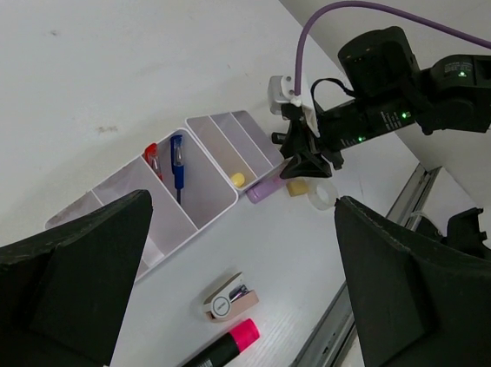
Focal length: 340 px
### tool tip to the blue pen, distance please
8.5 inches

